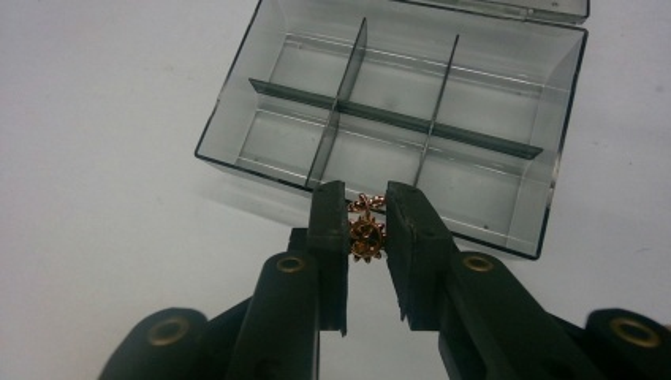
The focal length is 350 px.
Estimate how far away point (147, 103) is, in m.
0.255
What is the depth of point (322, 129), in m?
0.226
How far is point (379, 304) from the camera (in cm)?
19.8
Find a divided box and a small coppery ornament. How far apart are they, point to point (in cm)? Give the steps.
Divided box: at (238, 102), depth ≈ 21.1 cm
Small coppery ornament: at (366, 236), depth ≈ 9.5 cm
Offset in the image plane ≈ 9.5 cm
Depth offset = 21.1 − 9.5 = 11.6 cm
Distance = √(offset in the image plane² + depth offset²) = √(9.5² + 11.6²) = 15.0 cm
